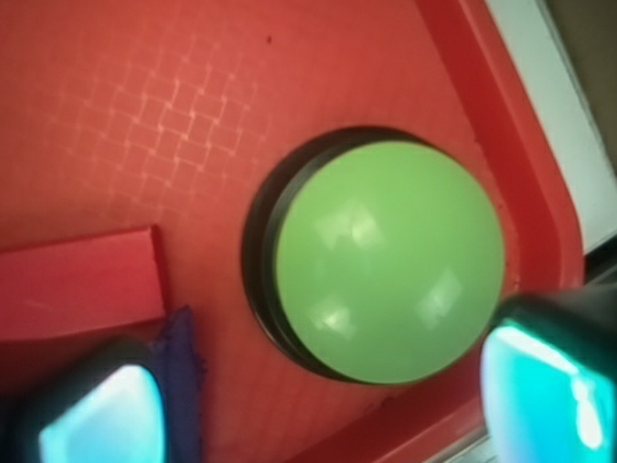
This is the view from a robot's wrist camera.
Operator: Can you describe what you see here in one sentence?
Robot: A shiny green dome with a black rim sits in a red textured tray, next to a red block and something dark blue, with my glowing gripper fingertips at the lower corners.
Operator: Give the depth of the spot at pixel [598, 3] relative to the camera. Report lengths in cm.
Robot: 15 centimetres.
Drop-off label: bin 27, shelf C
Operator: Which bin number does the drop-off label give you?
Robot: Bin 27
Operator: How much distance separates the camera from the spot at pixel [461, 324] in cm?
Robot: 13 centimetres.
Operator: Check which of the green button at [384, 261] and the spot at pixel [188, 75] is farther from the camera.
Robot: The spot at pixel [188, 75].
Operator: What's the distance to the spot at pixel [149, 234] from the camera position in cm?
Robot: 13 centimetres.
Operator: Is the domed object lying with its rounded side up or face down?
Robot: It is lying with its rounded side up.
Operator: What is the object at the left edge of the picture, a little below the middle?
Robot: A red block
